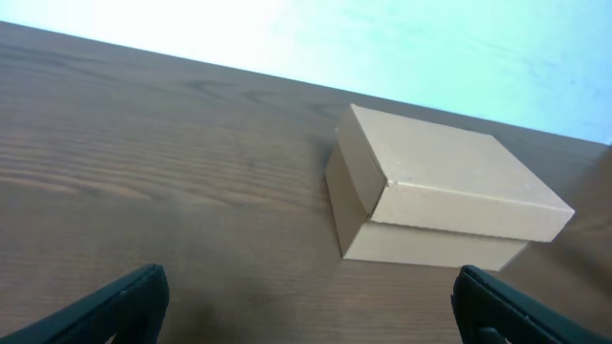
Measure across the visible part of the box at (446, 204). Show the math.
Real span ~ 15.7 cm
Edge pixels: (433, 264), (463, 130)
Span in the image = sqrt((463 - 433)**2 + (264 - 130)**2) = 137 px
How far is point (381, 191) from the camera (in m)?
0.243
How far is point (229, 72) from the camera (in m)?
0.557
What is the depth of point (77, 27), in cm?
50.6
